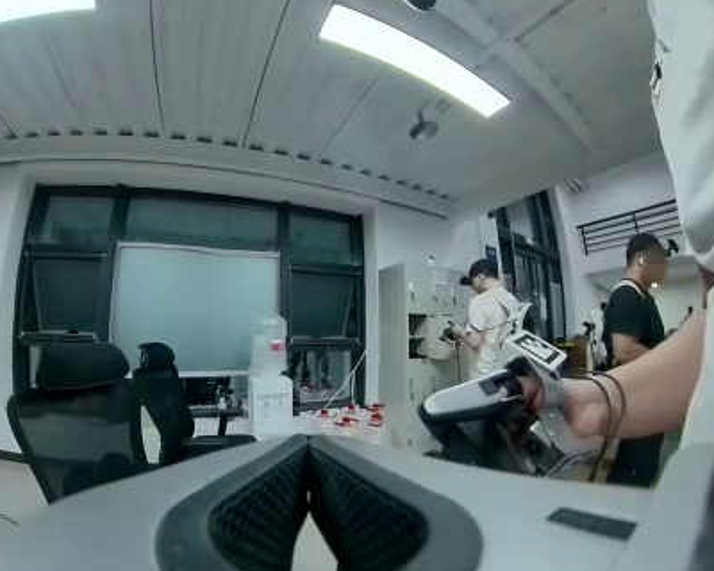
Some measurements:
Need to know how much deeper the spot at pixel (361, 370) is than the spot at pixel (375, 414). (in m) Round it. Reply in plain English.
Close to 0.8 m.
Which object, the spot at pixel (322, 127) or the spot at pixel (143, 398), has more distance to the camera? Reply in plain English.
The spot at pixel (322, 127), by depth.
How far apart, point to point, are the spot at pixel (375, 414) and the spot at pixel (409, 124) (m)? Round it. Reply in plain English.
They're about 2.5 m apart.
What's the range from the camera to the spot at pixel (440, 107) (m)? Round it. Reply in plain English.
2.0 m from the camera.
